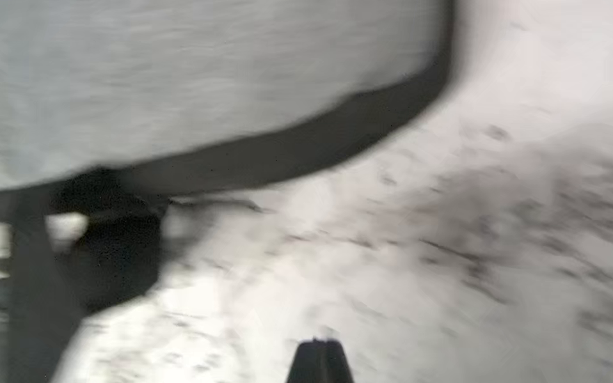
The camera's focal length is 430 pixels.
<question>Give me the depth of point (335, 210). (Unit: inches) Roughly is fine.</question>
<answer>approximately 6 inches</answer>
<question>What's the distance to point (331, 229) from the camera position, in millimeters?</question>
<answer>approximately 157 millimeters</answer>
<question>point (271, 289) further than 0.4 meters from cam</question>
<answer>no</answer>
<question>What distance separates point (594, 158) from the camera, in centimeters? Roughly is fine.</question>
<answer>approximately 12 centimeters</answer>
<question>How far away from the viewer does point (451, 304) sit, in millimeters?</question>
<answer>approximately 138 millimeters</answer>
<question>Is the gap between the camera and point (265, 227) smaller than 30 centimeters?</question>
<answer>yes</answer>
